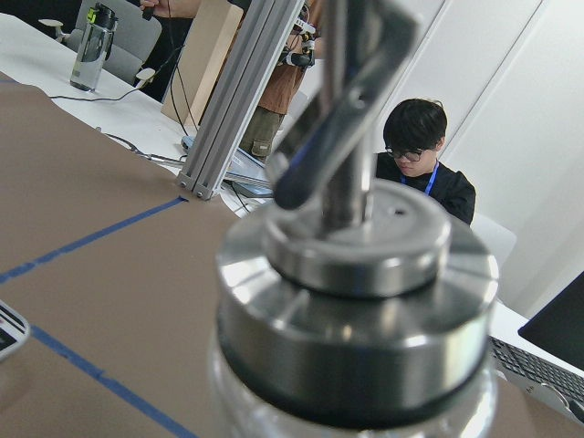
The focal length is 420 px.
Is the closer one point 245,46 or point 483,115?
point 245,46

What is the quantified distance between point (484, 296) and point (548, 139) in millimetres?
2502

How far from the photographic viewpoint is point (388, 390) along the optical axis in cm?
13.0

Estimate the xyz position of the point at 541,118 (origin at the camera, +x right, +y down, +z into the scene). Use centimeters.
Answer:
(131.3, -52.6, 222.5)

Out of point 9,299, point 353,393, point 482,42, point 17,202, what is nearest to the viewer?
point 353,393

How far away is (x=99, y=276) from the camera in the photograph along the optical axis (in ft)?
1.43

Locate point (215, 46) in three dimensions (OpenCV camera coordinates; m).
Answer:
(-0.232, -0.516, 1.268)

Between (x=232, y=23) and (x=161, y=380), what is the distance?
3.816 feet

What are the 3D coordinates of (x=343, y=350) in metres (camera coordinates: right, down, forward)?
(0.015, 0.040, 0.127)

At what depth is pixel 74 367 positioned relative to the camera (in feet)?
1.10

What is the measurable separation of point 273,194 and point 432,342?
0.07 meters

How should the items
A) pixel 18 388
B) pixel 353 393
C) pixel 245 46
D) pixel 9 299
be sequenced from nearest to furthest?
pixel 353 393
pixel 18 388
pixel 9 299
pixel 245 46

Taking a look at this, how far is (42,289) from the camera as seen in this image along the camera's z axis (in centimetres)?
38.6

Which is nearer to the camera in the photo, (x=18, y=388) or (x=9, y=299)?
(x=18, y=388)

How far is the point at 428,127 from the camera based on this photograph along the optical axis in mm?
1406

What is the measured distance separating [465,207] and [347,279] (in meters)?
1.50

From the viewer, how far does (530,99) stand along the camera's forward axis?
221.9cm

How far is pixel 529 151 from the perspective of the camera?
2.27 m

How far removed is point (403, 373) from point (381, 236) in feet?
0.14

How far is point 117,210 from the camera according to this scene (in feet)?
1.82

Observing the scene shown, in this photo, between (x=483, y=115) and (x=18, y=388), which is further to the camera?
(x=483, y=115)

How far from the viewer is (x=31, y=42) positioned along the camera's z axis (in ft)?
4.42

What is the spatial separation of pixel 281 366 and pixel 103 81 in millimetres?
1445
